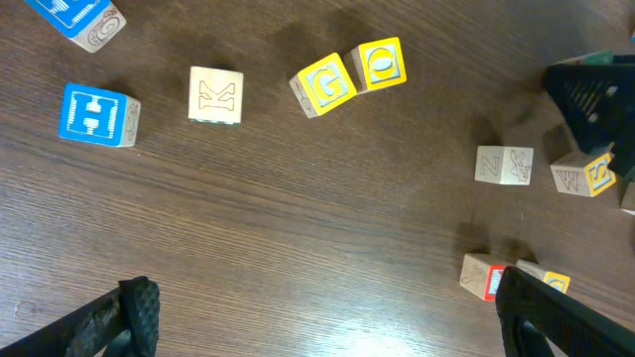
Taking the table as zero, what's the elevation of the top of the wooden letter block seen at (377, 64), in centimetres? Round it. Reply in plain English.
Its top is 3 cm up.
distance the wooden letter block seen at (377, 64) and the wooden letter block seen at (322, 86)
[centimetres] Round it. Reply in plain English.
I'd say 4 cm.
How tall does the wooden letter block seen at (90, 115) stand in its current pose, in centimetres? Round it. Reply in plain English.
It's 3 cm tall.
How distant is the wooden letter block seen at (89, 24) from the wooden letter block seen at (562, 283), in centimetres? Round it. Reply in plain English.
About 39 cm apart.
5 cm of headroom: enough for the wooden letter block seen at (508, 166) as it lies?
Yep.
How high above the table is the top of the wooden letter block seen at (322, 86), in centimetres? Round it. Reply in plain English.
It reaches 3 cm.
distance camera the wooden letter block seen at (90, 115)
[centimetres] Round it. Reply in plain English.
Around 17 cm.
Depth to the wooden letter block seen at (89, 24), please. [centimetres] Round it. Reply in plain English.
It's about 17 cm away.
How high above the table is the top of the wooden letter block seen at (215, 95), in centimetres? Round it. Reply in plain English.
It reaches 3 cm.
